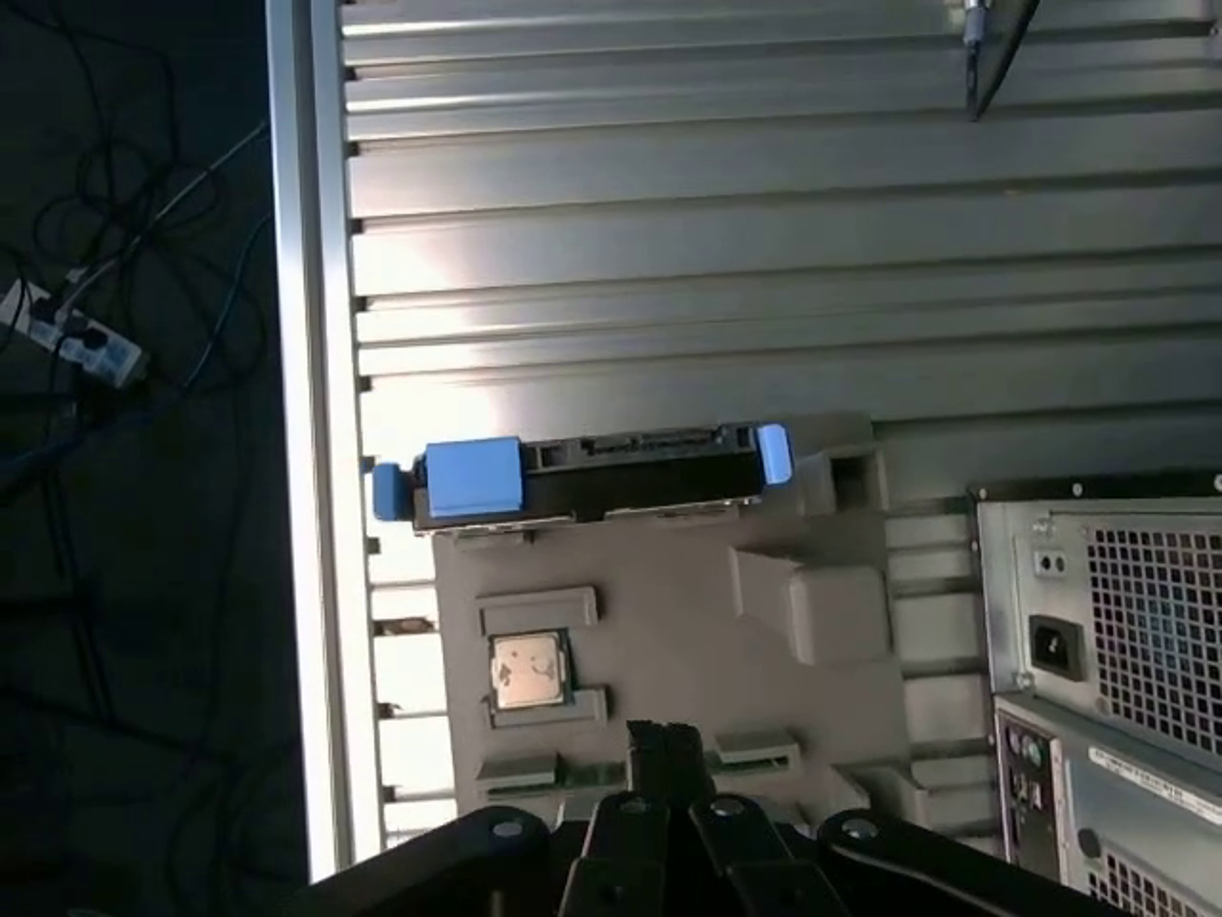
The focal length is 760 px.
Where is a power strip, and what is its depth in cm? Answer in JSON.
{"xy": [75, 344], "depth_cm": 111.1}
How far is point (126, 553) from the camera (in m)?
1.130
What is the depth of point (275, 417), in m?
1.153
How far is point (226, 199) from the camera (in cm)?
116.9
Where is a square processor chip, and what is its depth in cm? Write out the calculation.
Location: (529, 669)
Edges: (490, 674), (570, 666)
Size in pixels = sqrt((570 - 490)^2 + (674 - 666)^2) = 80 px
Physical size: about 3.7 cm
Distance = focal length * physical size / size in pixels = 760 * 3.7 / 80 = 35.1 cm
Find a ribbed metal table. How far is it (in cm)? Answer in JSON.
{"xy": [669, 228], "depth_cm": 37.5}
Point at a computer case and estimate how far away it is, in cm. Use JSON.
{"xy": [1117, 669], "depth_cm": 29.0}
